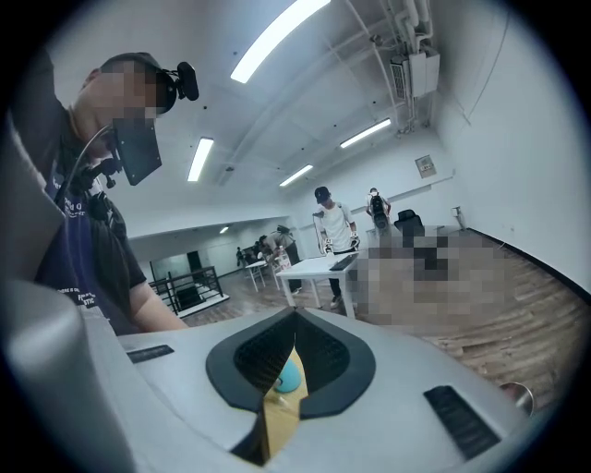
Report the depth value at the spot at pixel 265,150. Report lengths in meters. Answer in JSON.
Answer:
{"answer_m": 3.57}
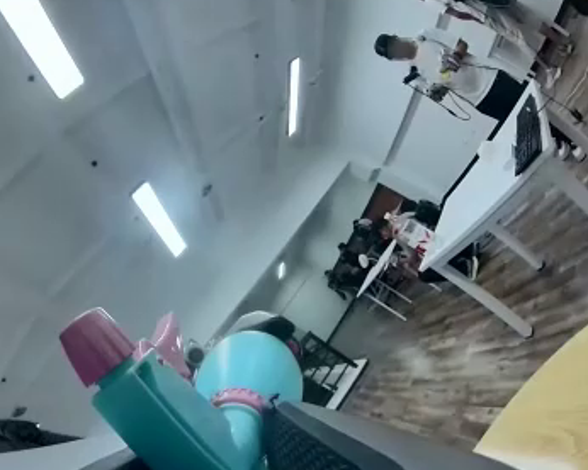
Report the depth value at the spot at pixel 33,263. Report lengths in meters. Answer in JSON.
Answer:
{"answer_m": 2.12}
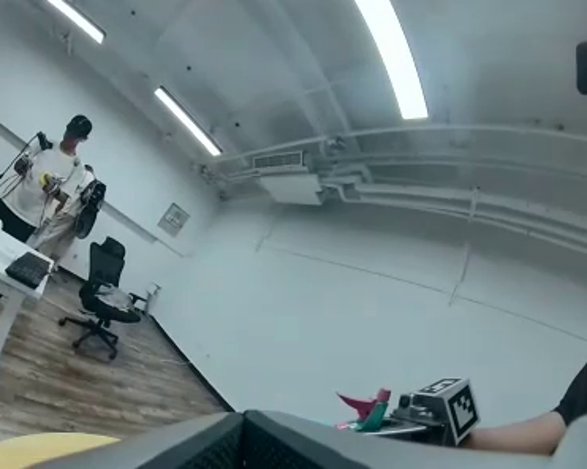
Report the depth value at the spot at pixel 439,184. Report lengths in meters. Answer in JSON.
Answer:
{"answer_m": 2.94}
